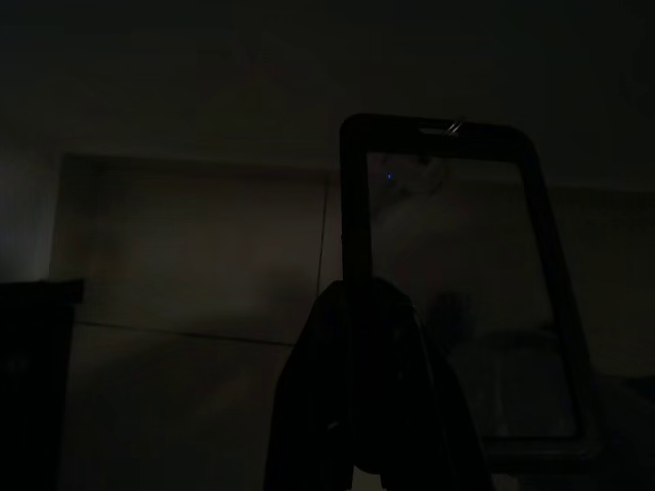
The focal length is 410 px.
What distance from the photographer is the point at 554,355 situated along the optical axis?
0.365 feet

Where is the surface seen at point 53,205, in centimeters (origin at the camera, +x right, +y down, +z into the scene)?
(-40.3, -5.9, 59.7)

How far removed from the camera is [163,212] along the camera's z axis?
0.73 m

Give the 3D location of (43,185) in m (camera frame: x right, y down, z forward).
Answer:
(-0.412, -0.086, 0.587)

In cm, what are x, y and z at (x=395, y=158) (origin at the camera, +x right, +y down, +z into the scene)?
(2.1, -2.7, 12.7)

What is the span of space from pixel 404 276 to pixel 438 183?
33 millimetres

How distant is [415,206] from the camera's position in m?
0.12

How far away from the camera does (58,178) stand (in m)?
0.60

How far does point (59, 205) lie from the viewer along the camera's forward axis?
2.032 ft

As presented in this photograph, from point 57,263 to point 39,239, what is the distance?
0.05 m

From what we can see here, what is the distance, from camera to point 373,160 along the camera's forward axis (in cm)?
12.6

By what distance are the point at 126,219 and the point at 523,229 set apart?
0.74 metres

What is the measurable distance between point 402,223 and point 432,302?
0.02 meters

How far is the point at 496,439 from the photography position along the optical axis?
9.9cm

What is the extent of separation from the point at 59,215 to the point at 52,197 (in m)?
0.04

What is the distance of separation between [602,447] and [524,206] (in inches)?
2.69

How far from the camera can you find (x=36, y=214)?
0.59 m

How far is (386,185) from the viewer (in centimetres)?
12.3
